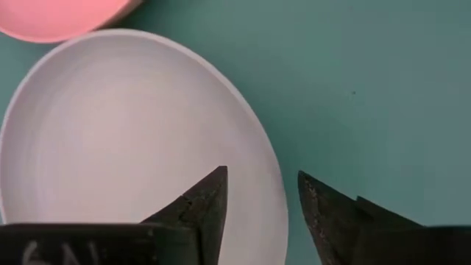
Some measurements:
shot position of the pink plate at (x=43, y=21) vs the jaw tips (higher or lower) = higher
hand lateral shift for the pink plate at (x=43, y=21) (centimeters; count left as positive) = +14.4
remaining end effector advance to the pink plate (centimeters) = 8.4
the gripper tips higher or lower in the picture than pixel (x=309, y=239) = higher
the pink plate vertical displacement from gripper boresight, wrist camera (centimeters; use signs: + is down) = -7.1
